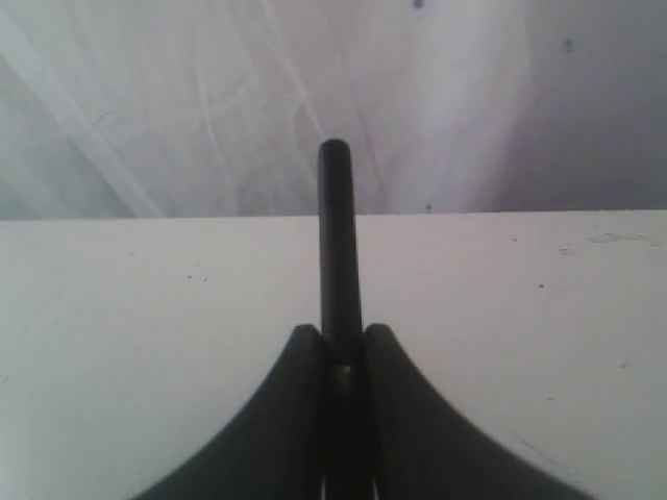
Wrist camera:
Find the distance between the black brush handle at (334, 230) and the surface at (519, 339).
26.0 centimeters.

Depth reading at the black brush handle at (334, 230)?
12.3 centimeters.

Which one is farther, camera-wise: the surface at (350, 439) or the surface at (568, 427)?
The surface at (568, 427).

